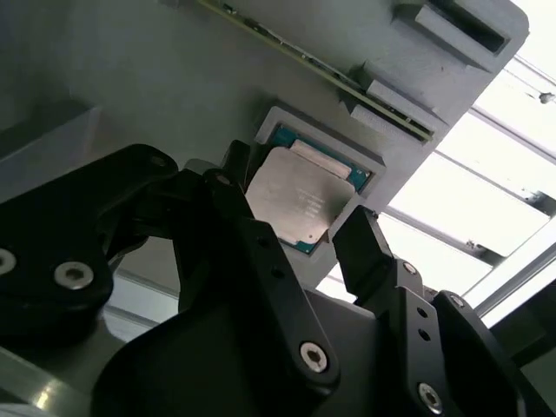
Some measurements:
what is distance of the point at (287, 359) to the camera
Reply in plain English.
Looking through the camera, the point at (287, 359) is about 6.1 cm away.
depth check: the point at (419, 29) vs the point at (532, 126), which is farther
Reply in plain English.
Measured from the camera, the farther of the point at (419, 29) and the point at (532, 126) is the point at (532, 126).
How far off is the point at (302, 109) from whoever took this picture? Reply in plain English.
The z-distance from the camera to the point at (302, 109) is 15.1 cm.
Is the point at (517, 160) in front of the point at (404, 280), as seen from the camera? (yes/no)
no
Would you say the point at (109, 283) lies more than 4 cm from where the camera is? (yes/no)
yes
